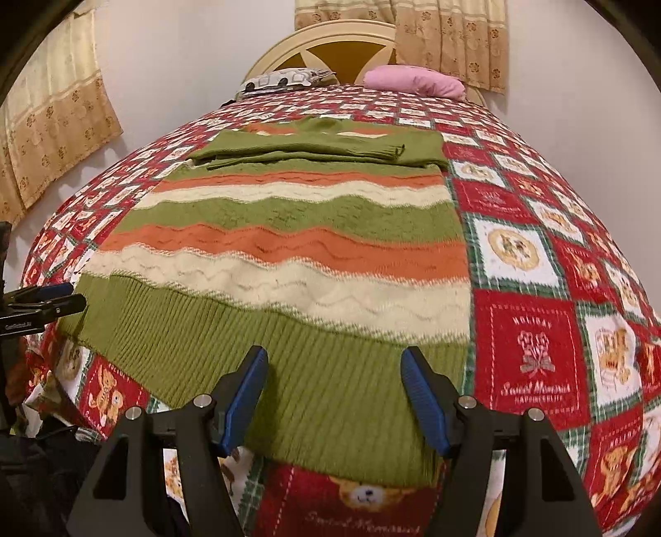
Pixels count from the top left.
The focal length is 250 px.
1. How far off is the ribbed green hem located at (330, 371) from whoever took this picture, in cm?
12.3 centimeters.
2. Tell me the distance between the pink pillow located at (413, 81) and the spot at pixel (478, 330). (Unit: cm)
135.2 centimeters.
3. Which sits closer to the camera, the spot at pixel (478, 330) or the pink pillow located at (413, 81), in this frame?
The spot at pixel (478, 330).
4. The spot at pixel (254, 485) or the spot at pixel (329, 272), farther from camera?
The spot at pixel (329, 272).
